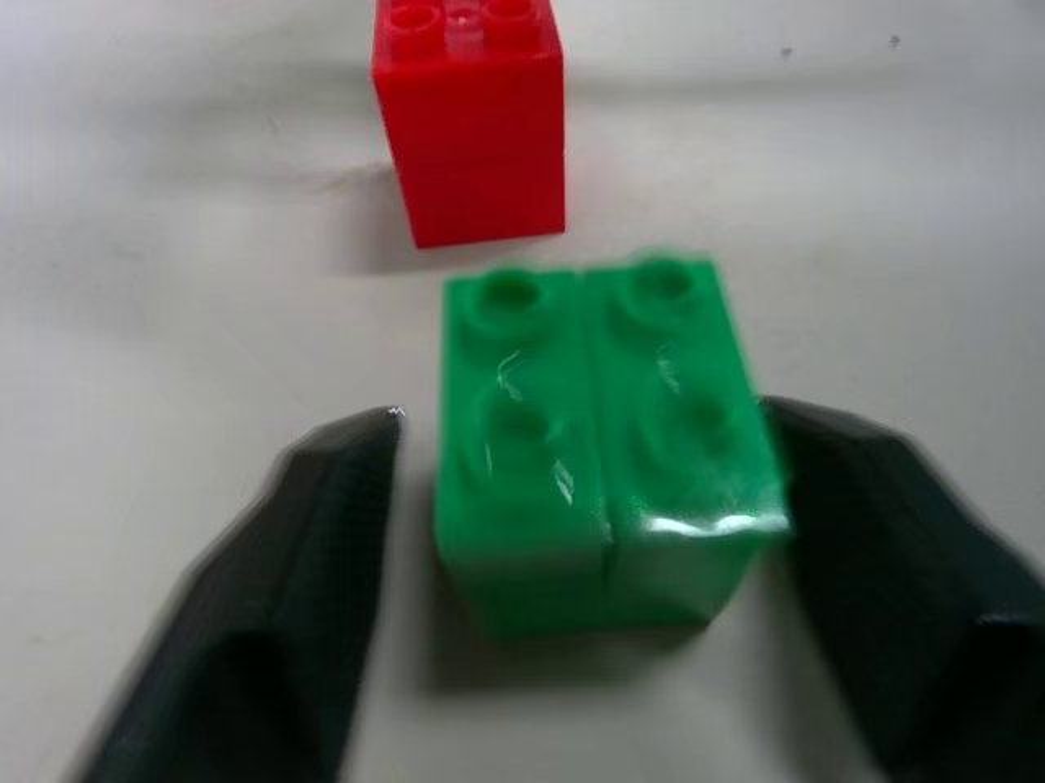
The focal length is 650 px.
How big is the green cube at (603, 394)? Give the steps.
Real size ≈ 4.6 cm
Edge pixels: (597, 268), (615, 624)
Apparent size = √((615 - 597)² + (624 - 268)²) = 356 px
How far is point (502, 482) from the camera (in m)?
0.068
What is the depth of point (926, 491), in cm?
7.1
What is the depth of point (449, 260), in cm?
12.9
